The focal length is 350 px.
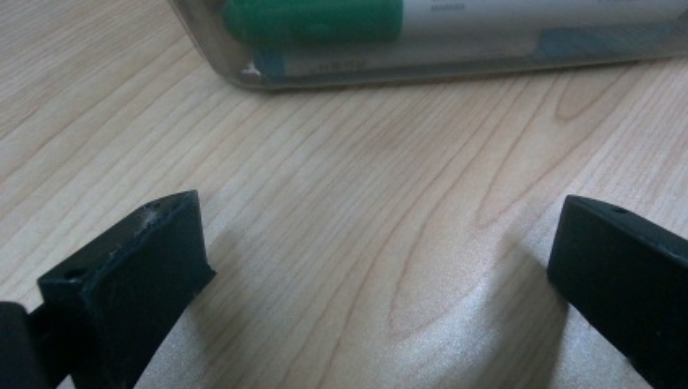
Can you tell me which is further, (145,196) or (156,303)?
(145,196)

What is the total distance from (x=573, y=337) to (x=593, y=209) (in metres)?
0.040

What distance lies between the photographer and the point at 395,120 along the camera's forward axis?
0.120 m

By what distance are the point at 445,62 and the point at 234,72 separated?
0.226 feet

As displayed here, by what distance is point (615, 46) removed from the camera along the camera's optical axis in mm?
119

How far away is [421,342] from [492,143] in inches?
2.67

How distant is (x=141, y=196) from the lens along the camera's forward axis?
107 millimetres

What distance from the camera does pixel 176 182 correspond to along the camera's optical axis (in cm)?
10.9

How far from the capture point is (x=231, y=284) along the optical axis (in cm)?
9.7

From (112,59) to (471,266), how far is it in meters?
0.143

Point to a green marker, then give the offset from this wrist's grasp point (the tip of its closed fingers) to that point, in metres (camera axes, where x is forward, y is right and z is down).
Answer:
(315, 18), offset (-0.018, -0.017, -0.055)

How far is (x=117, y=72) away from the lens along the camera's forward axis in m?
0.126

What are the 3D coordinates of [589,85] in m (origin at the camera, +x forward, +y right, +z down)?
(0.128, 0.090, -0.040)

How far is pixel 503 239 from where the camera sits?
103 millimetres

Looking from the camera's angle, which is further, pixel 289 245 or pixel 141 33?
pixel 141 33

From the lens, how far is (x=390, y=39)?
10.3 cm

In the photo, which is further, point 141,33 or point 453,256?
point 141,33

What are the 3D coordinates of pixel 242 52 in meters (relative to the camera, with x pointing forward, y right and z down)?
(0.105, -0.030, -0.042)
